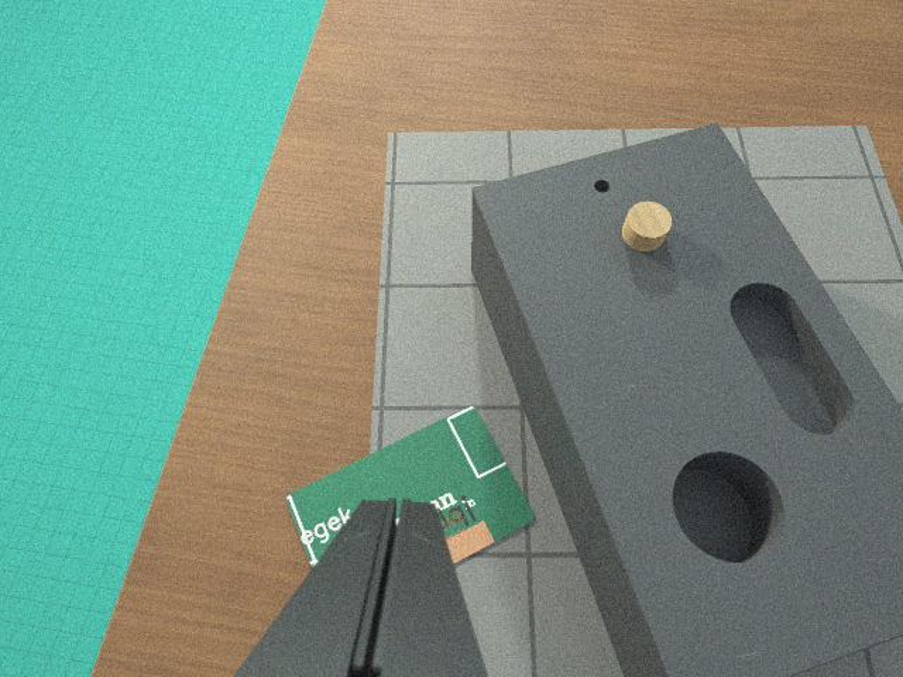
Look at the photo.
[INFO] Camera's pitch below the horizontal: 65°
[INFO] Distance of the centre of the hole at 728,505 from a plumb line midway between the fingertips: 9 cm
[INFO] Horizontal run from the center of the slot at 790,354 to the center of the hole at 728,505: 6 cm
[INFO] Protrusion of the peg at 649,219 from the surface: 1 cm
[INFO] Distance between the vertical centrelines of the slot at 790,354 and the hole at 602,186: 9 cm
